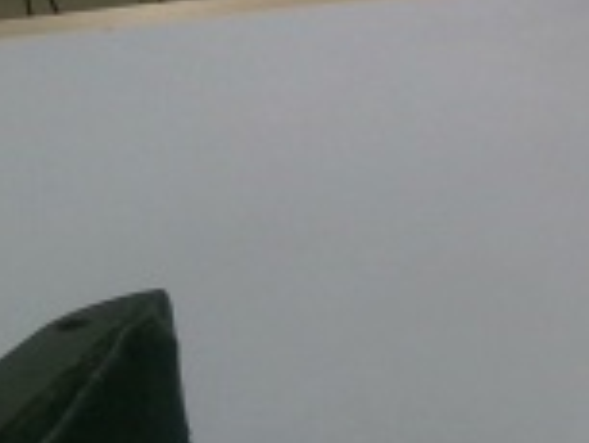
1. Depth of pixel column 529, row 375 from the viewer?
about 21.8 cm
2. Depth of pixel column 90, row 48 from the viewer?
about 42.7 cm
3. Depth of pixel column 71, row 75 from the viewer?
about 39.8 cm
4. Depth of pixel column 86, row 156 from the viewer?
about 33.6 cm
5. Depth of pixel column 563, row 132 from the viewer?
about 33.5 cm
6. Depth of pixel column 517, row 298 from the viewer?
about 24.6 cm
